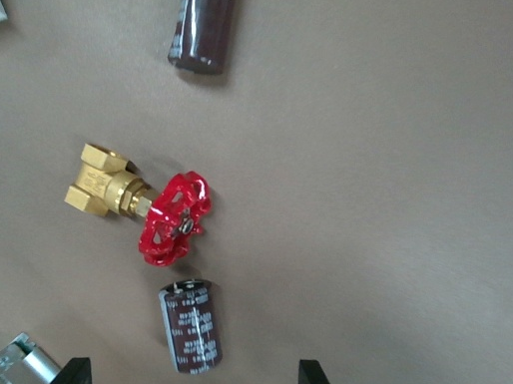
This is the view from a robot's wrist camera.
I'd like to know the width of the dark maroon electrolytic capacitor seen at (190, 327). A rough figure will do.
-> 3 cm
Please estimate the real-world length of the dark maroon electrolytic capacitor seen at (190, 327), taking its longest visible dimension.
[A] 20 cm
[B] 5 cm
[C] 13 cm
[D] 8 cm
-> B
